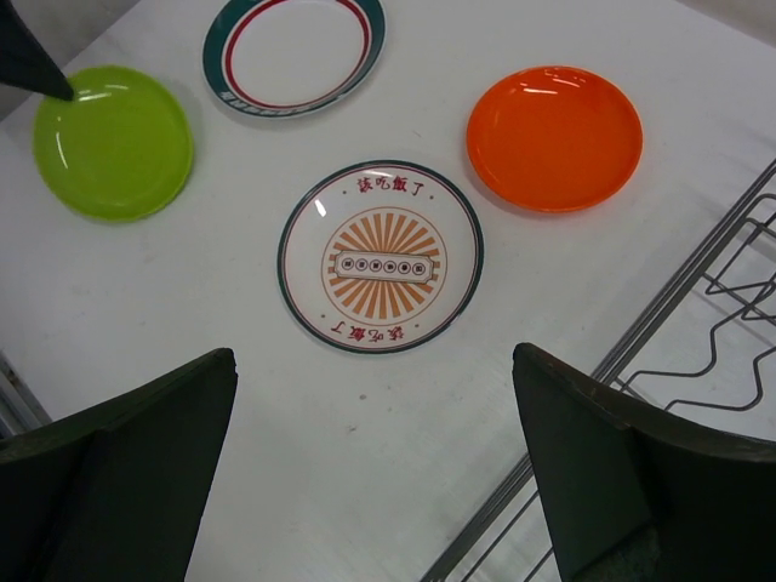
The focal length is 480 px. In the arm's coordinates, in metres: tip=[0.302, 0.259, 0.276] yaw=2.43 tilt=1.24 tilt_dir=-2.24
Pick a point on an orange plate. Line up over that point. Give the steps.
Orange plate: pixel (553, 136)
Going straight down, the gripper lands at: (425, 429)
Error right in the image ~ 0.129 m
Error up in the image ~ 0.254 m
Image right, in the arm's axes = (cos(yaw), sin(yaw)) = (cos(2.43), sin(2.43)) = (-0.757, 0.653)
Image up, in the arm's axes = (-sin(yaw), cos(yaw)) = (-0.653, -0.757)
Move = error right * image right + error up * image up = 0.129 * (-0.757, 0.653) + 0.254 * (-0.653, -0.757) = (-0.264, -0.108) m
New position = tip + move = (0.302, 0.259) + (-0.264, -0.108) = (0.038, 0.151) m
Length of the move = sqrt((-0.264)**2 + (-0.108)**2) = 0.285 m
Lined up before the move (within 0.02 m)? 0.285 >= 0.02, so no
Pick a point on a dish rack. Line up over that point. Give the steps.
Dish rack: pixel (694, 357)
Going straight down, the gripper lands at: (425, 429)
Error right in the image ~ 0.210 m
Error up in the image ~ 0.048 m
Image right, in the arm's axes = (cos(yaw), sin(yaw)) = (cos(2.43), sin(2.43)) = (-0.757, 0.653)
Image up, in the arm's axes = (-sin(yaw), cos(yaw)) = (-0.653, -0.757)
Move = error right * image right + error up * image up = 0.210 * (-0.757, 0.653) + 0.048 * (-0.653, -0.757) = (-0.190, 0.101) m
New position = tip + move = (0.302, 0.259) + (-0.190, 0.101) = (0.112, 0.360) m
Length of the move = sqrt((-0.190)**2 + 0.101**2) = 0.215 m
Lined up before the move (within 0.02 m)? 0.215 >= 0.02, so no
